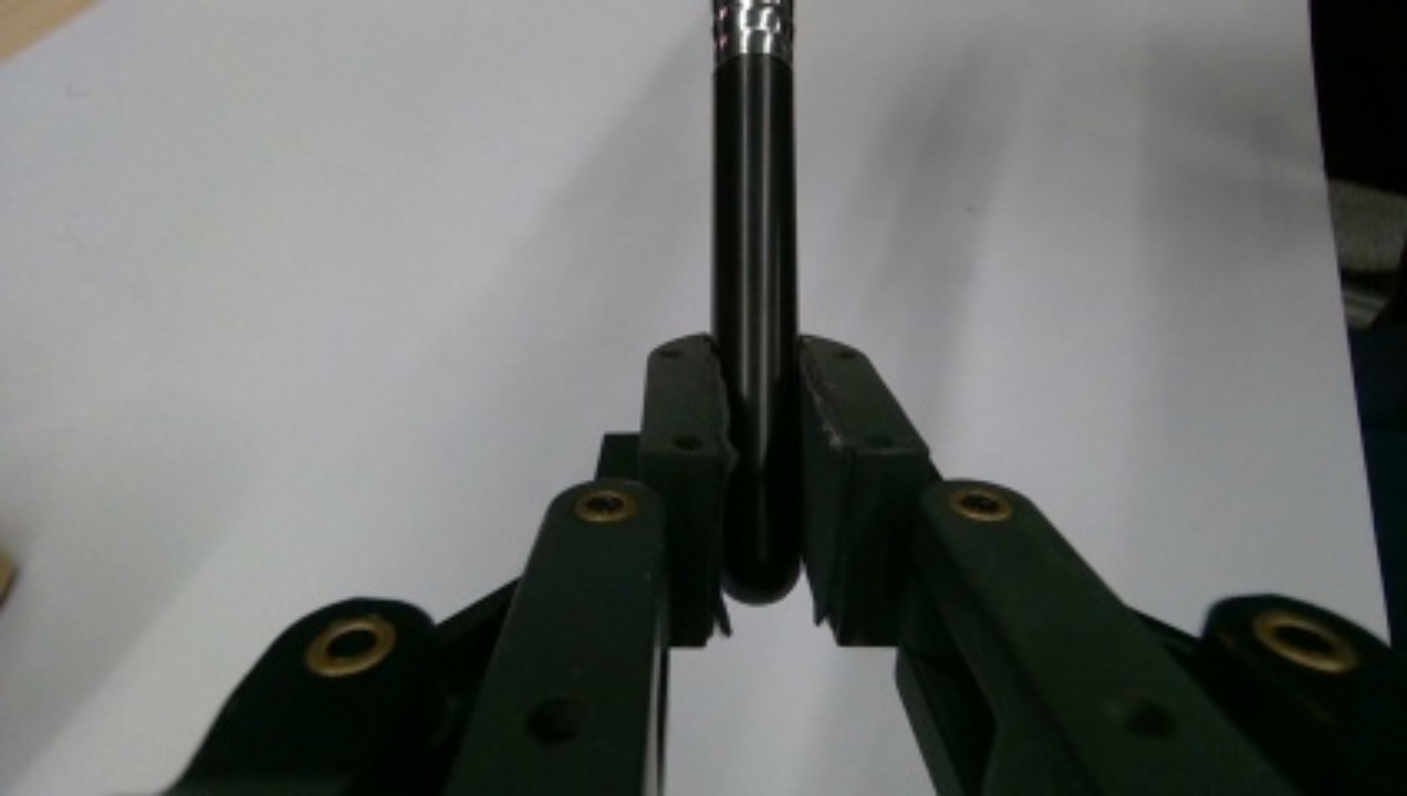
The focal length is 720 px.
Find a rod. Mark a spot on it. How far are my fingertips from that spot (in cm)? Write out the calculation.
Where the fingertips would meet: at (768, 439), depth ≈ 11.2 cm
Rod: at (754, 134), depth ≈ 10.2 cm
Ahead = object depth − fingertip depth = 10.2 − 11.2 = -1.0 cm
Right of the fingertips ≈ -0.3 cm
Down from the fingertips ≈ -4.4 cm
Straight-line distance = √(ahead² + right² + down²) = √((-1.0)² + (-0.3)² + (-4.4)²) = 4.5 cm
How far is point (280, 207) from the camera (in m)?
0.241
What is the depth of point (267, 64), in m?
0.290
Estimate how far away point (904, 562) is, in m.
0.083
